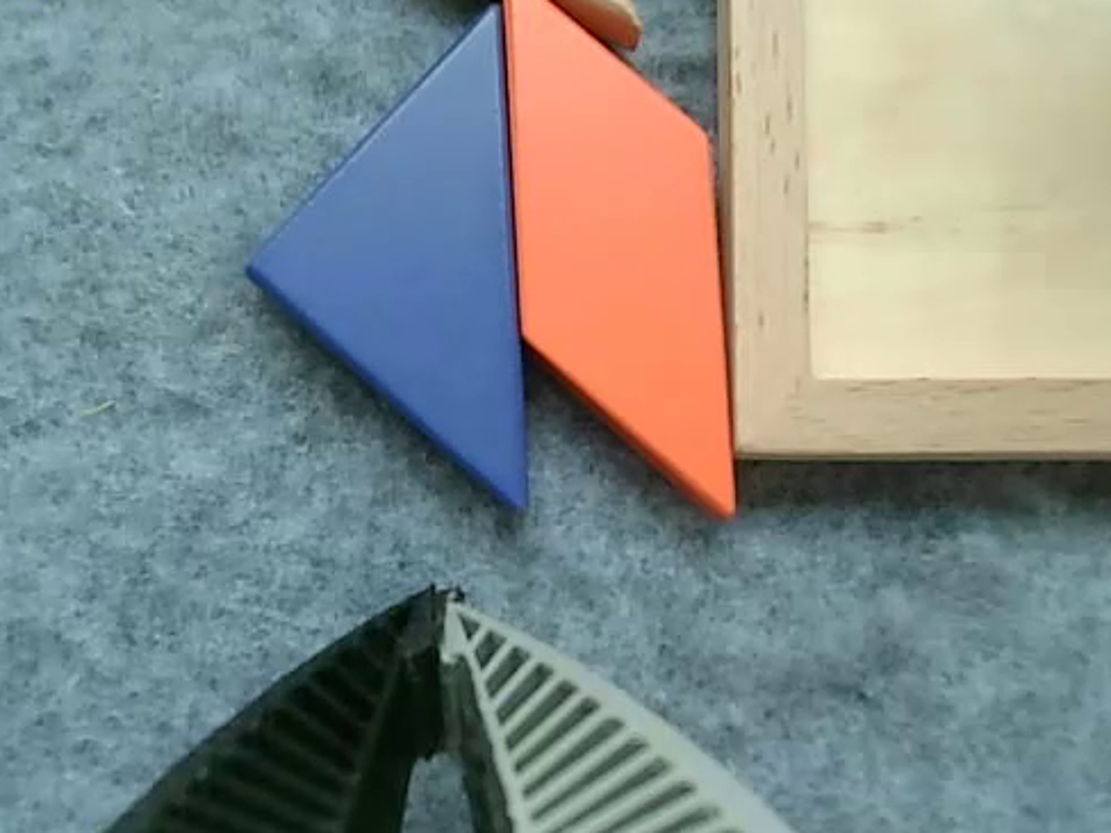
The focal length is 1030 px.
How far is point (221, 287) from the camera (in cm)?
13.7
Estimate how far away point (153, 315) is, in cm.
13.7
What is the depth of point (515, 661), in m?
0.112
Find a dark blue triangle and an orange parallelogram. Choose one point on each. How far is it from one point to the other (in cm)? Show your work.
Dark blue triangle: at (420, 290), depth ≈ 12.7 cm
Orange parallelogram: at (618, 267), depth ≈ 12.7 cm
Gap in the image plane ≈ 2.5 cm
Depth gap = 12.7 − 12.7 = 0.0 cm
Total distance = √(gap in the image plane² + depth gap²) = √(2.5² + 0.0²) = 2.5 cm
